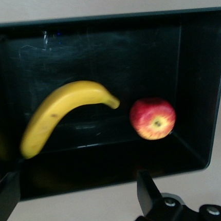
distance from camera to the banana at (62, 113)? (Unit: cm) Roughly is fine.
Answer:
31 cm
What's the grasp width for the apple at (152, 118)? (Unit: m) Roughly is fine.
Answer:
0.07 m
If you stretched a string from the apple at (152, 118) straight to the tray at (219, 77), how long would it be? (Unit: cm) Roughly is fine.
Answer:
11 cm
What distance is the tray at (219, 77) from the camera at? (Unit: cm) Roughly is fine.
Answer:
27 cm
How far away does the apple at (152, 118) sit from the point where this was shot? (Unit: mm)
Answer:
312 mm
